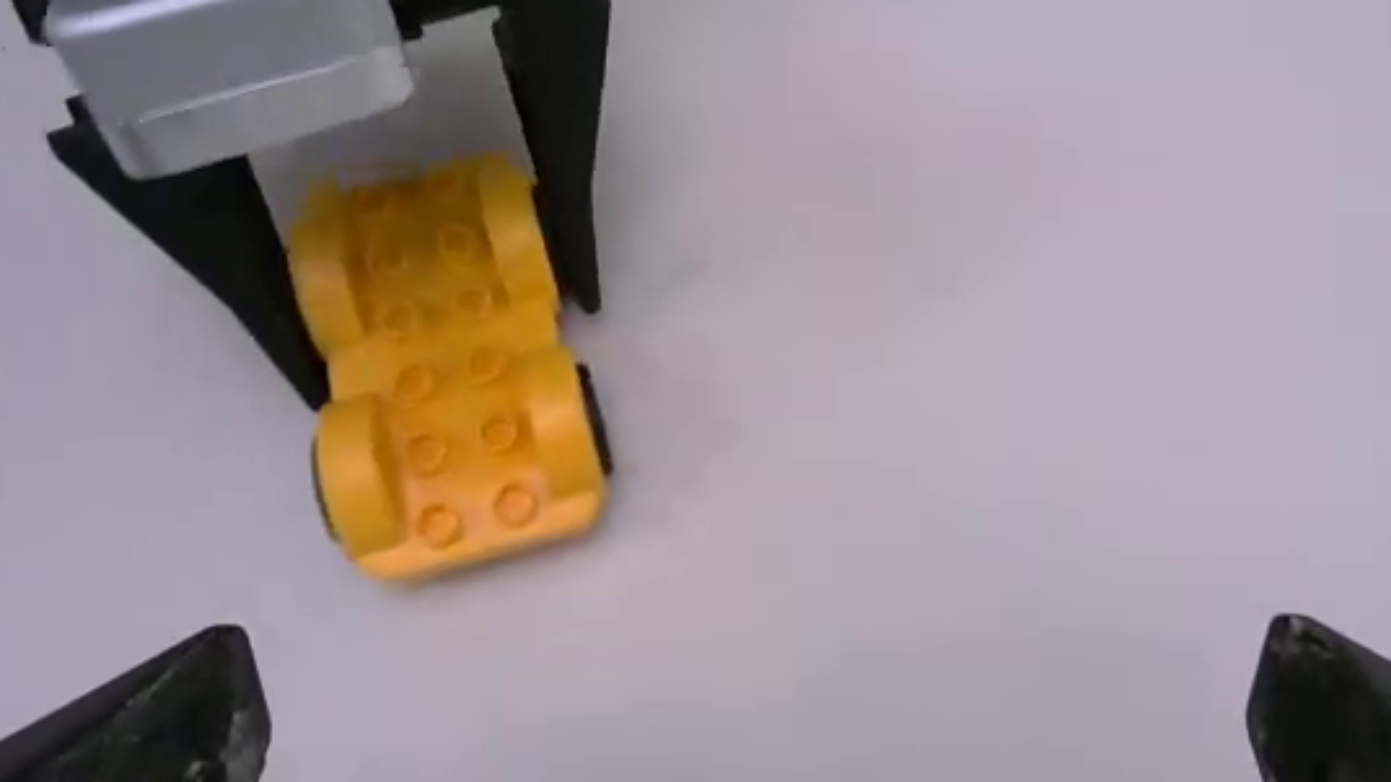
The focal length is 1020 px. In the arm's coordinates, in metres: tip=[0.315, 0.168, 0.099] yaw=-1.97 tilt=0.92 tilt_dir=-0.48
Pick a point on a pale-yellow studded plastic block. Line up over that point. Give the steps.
Pale-yellow studded plastic block: at (454, 449)
Where the gripper would land: (696, 753)
Offset right in the image ≈ -0.054 m
Offset up in the image ≈ 0.059 m
Image right, in the arm's axes = (cos(yaw), sin(yaw)) = (cos(-1.97), sin(-1.97)) = (-0.389, -0.921)
Image up, in the arm's axes = (-sin(yaw), cos(yaw)) = (0.921, -0.389)
Move = offset right * image right + offset up * image up = -0.054 * (-0.389, -0.921) + 0.059 * (0.921, -0.389) = (0.075, 0.027) m
New position = tip + move = (0.315, 0.168) + (0.075, 0.027) = (0.390, 0.195) m
Distance to move = sqrt(0.075^2 + 0.027^2) = 0.080 m
Lined up before the move (within 0.02 m)? 0.080 >= 0.02, so no
